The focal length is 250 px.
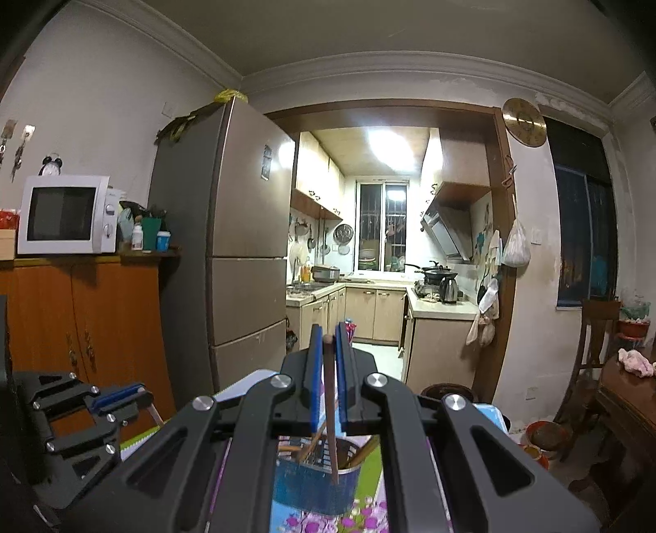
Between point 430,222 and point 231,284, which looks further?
point 430,222

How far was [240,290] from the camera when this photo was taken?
3.406 feet

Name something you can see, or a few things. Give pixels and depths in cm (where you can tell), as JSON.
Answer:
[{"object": "orange cabinet", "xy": [82, 319]}, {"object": "wall clock", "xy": [524, 121]}, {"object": "tall fridge", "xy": [241, 246], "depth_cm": 102.1}, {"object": "microwave", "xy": [65, 212]}]

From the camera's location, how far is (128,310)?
721 mm

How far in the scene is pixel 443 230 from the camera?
2.326m

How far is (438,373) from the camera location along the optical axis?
156.5cm

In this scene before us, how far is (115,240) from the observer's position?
0.680 metres

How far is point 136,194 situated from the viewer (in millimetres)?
1006

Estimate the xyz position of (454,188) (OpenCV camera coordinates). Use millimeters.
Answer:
(906, -605, 1608)

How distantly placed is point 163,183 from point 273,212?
24.38 inches

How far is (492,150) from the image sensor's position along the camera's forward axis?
1275mm

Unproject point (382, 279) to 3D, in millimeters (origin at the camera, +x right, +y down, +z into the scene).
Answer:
(730, 107, 3434)

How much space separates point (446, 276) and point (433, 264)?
1.908 feet

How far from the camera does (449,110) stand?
121.4cm

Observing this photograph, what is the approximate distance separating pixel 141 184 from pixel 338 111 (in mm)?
1288

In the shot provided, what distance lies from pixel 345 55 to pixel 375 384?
1.970 meters

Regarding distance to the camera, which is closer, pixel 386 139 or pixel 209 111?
pixel 209 111

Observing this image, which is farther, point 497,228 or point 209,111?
point 497,228
